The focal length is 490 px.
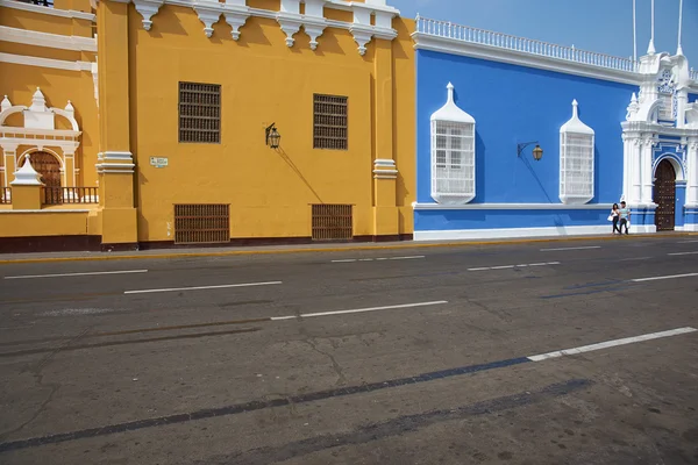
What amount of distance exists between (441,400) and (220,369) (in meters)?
2.03

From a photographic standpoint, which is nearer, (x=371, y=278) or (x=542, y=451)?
(x=542, y=451)

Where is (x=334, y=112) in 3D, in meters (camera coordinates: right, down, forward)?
(-0.52, -4.32, 17.52)

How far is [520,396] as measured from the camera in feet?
12.8

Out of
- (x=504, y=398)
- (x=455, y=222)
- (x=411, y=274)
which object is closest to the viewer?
(x=504, y=398)

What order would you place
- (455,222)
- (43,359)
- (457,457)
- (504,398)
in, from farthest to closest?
(455,222) > (43,359) > (504,398) > (457,457)

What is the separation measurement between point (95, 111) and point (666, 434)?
24110 millimetres

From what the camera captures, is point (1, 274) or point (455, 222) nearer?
point (1, 274)

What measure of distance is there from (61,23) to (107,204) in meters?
13.0

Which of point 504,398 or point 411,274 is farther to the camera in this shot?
point 411,274

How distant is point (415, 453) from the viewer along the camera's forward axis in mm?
3018

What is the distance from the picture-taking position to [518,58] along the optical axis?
20422 mm

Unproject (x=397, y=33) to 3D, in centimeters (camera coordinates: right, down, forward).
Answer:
(182, -750, 1834)

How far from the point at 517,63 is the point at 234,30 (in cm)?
1173

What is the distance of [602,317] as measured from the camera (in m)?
6.48

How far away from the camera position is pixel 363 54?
17828 mm

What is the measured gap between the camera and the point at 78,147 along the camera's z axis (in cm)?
2144

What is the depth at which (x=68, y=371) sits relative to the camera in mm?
4434

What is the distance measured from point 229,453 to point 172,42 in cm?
1513

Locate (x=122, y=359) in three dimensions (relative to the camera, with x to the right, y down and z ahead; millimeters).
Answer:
(-2211, 1245, 4766)

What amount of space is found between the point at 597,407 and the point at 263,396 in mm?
2575

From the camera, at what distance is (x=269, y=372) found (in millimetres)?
4414

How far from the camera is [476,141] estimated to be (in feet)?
64.7
